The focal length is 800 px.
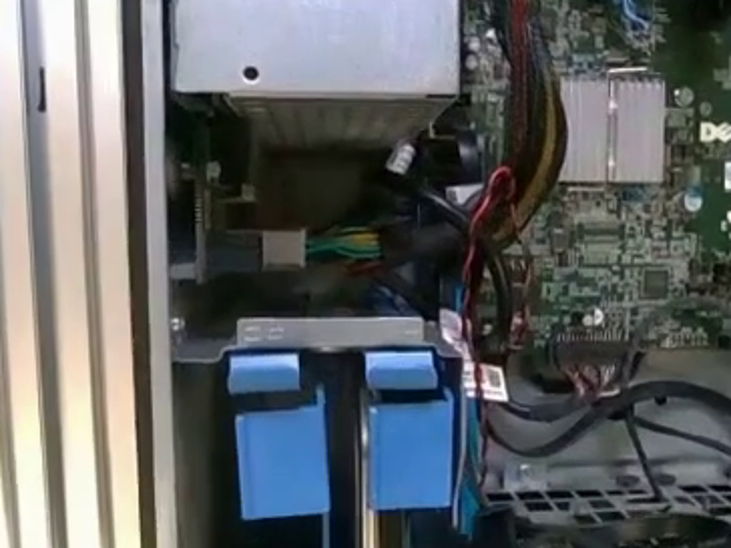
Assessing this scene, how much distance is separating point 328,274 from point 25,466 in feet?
0.569

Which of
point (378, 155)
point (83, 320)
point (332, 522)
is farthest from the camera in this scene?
point (83, 320)

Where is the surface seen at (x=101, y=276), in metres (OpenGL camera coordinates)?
(-0.110, -0.001, -0.337)

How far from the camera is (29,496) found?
1.110ft

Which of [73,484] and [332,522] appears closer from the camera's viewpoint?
[332,522]

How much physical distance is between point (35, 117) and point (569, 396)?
0.820ft

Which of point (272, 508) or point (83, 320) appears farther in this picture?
point (83, 320)

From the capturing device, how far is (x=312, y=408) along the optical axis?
0.189 meters

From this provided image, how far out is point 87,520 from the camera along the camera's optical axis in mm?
341

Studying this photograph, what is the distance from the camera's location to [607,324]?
0.330m

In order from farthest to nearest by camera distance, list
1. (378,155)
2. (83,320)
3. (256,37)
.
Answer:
(83,320) > (378,155) > (256,37)

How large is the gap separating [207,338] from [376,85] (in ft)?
0.245

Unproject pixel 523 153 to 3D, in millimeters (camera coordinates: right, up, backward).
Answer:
(52, 39, -260)

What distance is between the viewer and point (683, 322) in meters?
0.333

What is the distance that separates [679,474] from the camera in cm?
34.7

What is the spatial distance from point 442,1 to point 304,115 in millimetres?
47

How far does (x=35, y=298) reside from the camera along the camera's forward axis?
0.334m

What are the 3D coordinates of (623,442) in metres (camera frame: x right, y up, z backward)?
(0.114, -0.075, -0.345)

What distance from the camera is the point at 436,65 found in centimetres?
17.6

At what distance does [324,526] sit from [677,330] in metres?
0.187

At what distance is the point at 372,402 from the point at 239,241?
53 millimetres

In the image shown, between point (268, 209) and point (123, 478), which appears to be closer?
point (268, 209)

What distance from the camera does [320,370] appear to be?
197 millimetres
